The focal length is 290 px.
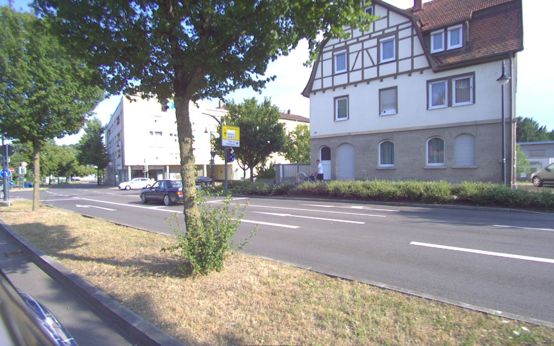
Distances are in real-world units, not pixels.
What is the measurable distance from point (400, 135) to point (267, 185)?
8.58 meters

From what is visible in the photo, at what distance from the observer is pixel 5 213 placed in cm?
1191

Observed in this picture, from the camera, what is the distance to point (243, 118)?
2541 cm

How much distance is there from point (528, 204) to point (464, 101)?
6.40 metres

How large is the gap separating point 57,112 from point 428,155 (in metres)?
17.6

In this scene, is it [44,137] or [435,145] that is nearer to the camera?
[44,137]

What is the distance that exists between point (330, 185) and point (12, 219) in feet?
44.7

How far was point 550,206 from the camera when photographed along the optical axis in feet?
33.8

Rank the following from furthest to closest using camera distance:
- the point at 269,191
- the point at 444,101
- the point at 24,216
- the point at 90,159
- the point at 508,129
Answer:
the point at 90,159 > the point at 269,191 > the point at 444,101 > the point at 508,129 > the point at 24,216

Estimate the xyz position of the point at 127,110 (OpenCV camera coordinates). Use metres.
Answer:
(-21.02, -8.63, 41.67)

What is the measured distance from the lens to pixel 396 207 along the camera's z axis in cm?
1296

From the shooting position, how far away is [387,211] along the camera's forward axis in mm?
11345

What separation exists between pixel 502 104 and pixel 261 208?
12.3m

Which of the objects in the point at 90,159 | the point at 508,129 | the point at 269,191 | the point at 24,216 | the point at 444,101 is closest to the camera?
the point at 24,216

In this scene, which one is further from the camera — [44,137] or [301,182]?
[301,182]

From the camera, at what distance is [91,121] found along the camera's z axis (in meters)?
12.4

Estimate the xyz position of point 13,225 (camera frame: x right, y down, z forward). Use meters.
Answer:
(-7.79, 1.56, 8.65)

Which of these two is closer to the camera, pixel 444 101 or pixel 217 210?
pixel 217 210

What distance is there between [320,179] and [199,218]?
967 centimetres

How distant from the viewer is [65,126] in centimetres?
1125

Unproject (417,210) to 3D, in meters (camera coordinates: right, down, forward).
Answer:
(5.94, 1.51, 11.78)

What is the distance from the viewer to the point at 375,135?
680 inches

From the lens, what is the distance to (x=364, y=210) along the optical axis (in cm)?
1182
